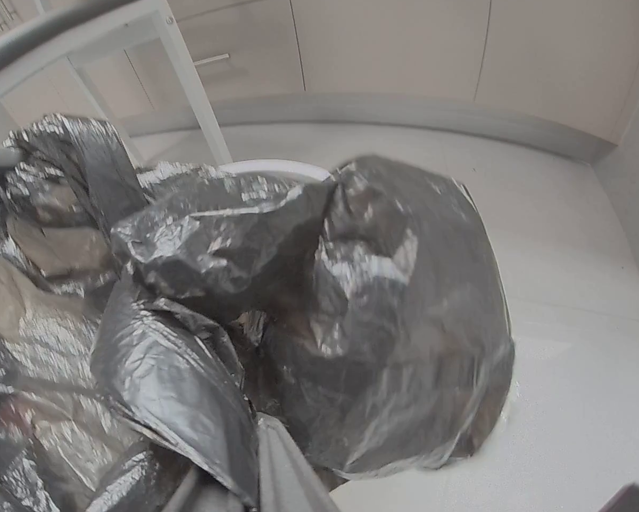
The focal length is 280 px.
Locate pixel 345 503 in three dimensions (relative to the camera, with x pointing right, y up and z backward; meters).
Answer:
(0.050, -0.289, -0.263)

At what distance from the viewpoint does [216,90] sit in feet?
2.02

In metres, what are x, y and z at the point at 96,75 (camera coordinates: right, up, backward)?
(-0.616, 0.562, -0.556)

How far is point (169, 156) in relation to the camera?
71.4cm

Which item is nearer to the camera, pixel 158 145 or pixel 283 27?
pixel 283 27

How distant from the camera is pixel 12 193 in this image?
100 millimetres

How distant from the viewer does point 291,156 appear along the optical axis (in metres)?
0.65

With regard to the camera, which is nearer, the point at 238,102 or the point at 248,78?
the point at 248,78

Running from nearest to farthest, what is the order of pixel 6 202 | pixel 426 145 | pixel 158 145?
pixel 6 202 < pixel 426 145 < pixel 158 145

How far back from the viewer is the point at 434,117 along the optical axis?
2.166 ft

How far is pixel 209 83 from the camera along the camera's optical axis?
601mm

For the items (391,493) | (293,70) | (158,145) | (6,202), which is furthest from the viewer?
(158,145)

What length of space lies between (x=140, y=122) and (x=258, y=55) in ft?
1.73

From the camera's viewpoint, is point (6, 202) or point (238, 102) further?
point (238, 102)

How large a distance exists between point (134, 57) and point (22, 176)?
0.70 m

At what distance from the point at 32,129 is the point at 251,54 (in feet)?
1.89

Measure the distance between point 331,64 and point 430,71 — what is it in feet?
0.68

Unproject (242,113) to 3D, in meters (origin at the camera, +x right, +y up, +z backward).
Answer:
(-0.203, 0.416, -0.734)

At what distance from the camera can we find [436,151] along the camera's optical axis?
0.64 m

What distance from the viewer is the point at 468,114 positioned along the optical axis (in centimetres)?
62.9

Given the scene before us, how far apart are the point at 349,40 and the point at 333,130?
23.8 centimetres

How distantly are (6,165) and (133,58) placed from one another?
0.69m

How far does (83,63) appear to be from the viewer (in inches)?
15.22
